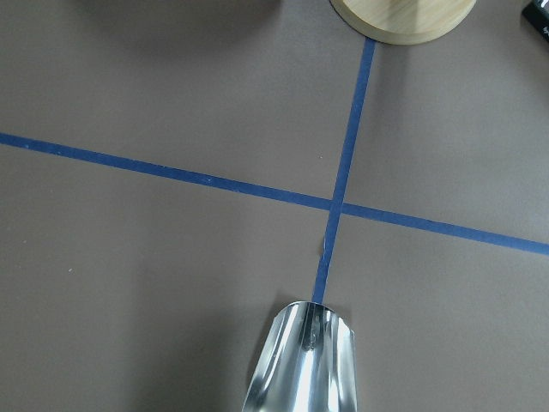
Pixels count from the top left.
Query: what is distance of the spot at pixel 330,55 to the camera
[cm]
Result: Around 36.6 centimeters.
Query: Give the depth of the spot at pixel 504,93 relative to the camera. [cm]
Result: The depth is 36.7 centimeters.
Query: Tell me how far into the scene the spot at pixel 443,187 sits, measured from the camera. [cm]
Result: I'd estimate 36.4 centimeters.
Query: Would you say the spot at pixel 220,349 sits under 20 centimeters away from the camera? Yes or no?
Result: no
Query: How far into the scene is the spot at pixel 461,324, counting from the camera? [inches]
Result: The camera is 14.2 inches from the spot at pixel 461,324.
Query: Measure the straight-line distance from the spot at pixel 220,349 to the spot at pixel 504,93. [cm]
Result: I get 35.1 centimeters.
